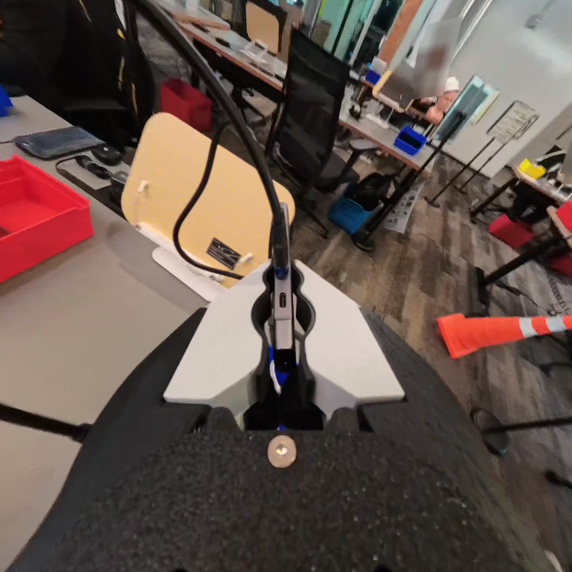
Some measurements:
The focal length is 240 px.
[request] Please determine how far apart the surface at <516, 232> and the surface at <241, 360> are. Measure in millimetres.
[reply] It comes to 4583 mm.
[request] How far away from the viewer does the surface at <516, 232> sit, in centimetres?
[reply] Maybe 329.2 cm.
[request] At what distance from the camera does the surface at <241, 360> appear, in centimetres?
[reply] Looks like 7.4 cm.
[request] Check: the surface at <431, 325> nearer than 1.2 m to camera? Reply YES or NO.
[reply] NO
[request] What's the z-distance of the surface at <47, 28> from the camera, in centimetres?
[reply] Depth: 82.9 cm.
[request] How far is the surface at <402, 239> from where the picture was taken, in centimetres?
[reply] About 249.1 cm from the camera.
